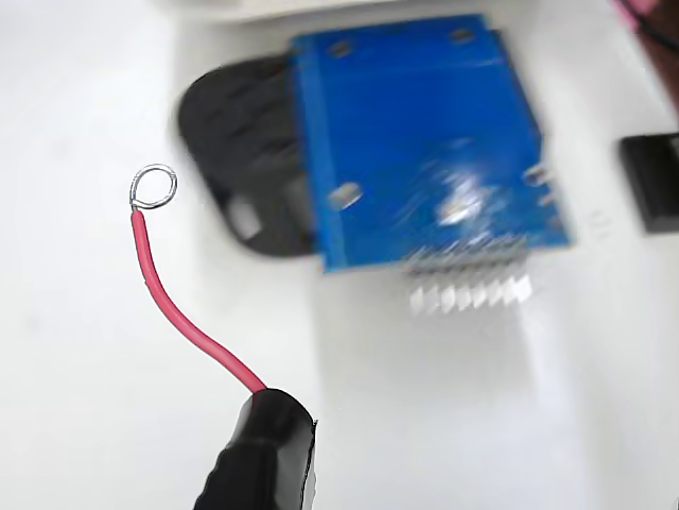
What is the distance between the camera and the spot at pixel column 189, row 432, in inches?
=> Looks like 11.3 inches.
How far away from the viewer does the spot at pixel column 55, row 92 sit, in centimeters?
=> Roughly 39.7 centimeters from the viewpoint.
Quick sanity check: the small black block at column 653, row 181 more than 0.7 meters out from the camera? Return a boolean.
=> False
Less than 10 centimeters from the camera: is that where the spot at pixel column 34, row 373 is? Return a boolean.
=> False
